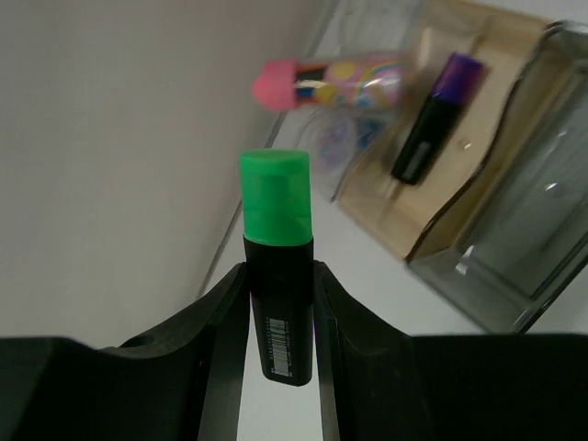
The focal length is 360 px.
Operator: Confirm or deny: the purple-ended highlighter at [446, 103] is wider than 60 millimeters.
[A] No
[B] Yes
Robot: [A]
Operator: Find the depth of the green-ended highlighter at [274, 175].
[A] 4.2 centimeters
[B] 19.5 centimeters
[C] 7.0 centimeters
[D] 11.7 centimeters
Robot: [D]
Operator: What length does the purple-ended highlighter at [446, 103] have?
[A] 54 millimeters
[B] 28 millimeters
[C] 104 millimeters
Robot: [C]
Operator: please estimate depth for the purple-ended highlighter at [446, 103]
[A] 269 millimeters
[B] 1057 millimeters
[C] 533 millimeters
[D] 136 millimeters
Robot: [A]
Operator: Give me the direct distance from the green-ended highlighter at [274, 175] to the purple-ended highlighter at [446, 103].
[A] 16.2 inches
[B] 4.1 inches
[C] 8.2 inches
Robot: [C]
